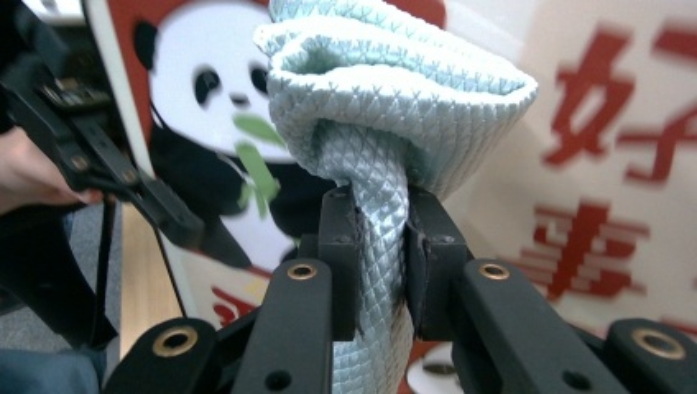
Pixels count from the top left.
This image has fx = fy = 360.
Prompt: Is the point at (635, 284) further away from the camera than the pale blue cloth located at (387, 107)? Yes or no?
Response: yes

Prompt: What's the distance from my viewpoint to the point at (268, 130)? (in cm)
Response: 15 centimeters.

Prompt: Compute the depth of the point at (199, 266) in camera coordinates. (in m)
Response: About 0.21 meters from the camera.

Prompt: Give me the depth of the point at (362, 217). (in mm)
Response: I'd estimate 88 millimeters.

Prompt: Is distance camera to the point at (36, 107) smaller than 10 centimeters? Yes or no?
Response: no

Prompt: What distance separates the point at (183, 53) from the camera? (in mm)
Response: Around 142 millimeters.

